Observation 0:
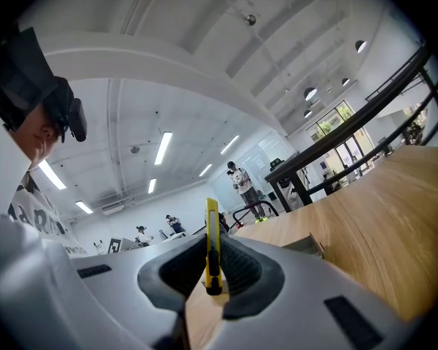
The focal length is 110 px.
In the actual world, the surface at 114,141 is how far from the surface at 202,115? 272 centimetres
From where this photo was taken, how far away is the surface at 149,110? 220 centimetres
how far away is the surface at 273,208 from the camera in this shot 98 centimetres
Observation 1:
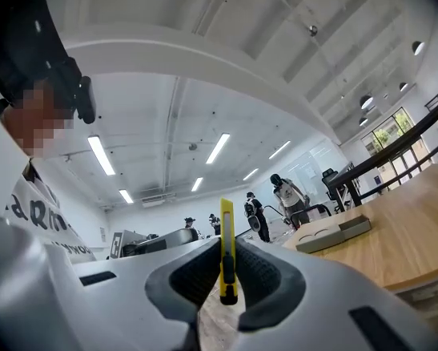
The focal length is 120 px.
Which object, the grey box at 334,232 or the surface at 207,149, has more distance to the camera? the surface at 207,149
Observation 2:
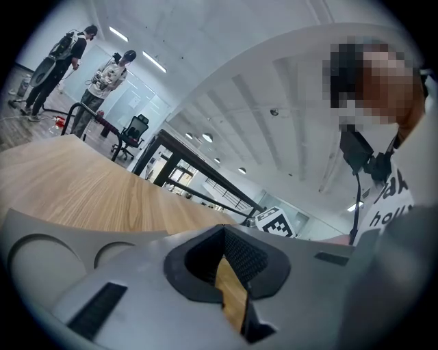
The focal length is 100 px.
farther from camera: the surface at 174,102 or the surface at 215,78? the surface at 174,102
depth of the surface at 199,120 575 centimetres
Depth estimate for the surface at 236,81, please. 248 centimetres
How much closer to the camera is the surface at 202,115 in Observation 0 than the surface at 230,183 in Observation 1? 327 centimetres
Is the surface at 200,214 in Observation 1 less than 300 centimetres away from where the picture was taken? no
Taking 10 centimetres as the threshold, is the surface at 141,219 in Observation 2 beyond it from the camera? yes
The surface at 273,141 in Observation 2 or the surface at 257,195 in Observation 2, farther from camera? the surface at 257,195 in Observation 2
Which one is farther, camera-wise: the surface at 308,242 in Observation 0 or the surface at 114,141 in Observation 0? the surface at 114,141 in Observation 0
